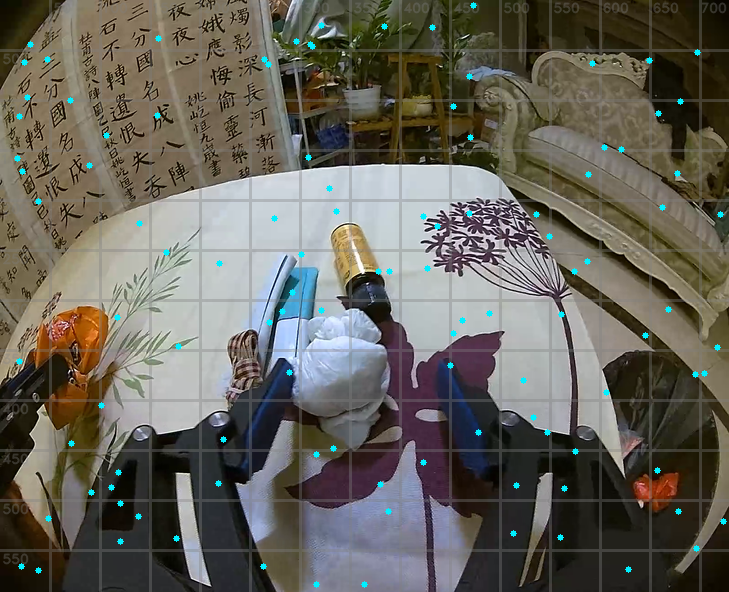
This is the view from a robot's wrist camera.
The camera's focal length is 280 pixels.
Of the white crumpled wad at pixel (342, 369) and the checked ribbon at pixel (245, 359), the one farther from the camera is the checked ribbon.
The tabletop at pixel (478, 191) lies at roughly 247mm from the camera.
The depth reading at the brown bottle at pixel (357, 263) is 162mm.
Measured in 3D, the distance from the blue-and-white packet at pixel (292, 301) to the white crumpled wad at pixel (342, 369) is 74mm.
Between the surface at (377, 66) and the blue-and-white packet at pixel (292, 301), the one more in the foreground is the blue-and-white packet at pixel (292, 301).
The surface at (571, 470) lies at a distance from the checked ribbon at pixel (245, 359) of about 140mm.
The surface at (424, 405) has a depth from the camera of 123mm.
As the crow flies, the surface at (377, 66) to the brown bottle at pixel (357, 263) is 1194mm.
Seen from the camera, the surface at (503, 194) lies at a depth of 245mm.
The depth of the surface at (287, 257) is 173mm.
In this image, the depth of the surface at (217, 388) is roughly 135mm.
